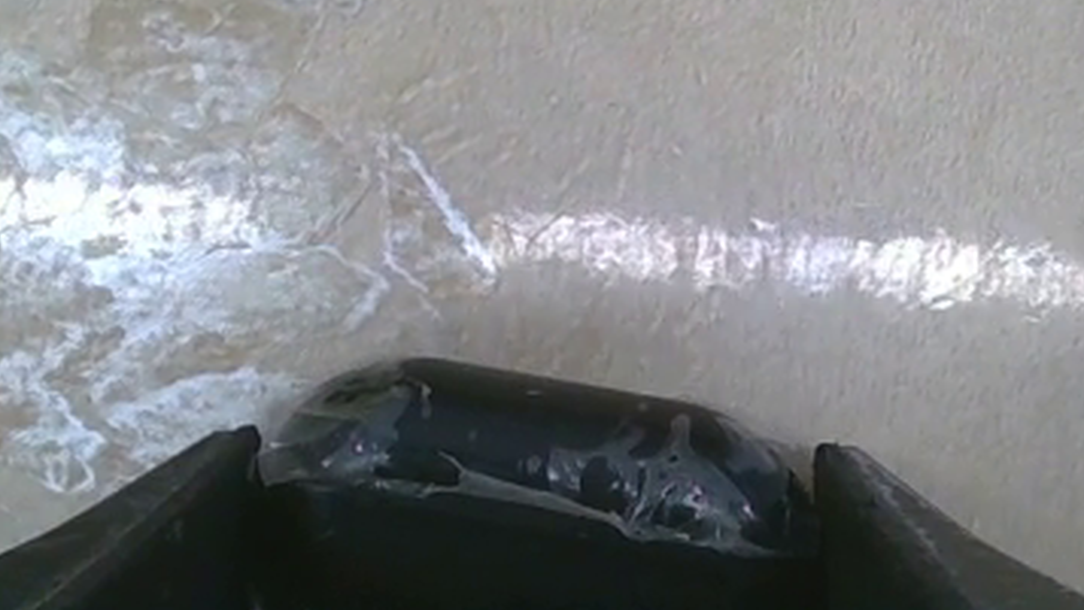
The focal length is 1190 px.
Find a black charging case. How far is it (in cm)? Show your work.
Location: (529, 578)
Edges: (266, 504), (817, 600)
Span in pixels = sqrt((817 - 266)^2 + (600 - 504)^2) = 559 px
Real span: about 6.1 cm
Depth = focal length * real span / span in pixels = 1190 * 6.1 / 559 = 13.0 cm
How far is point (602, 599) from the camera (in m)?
0.126
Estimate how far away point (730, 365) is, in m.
0.156
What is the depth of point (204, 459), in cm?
13.2
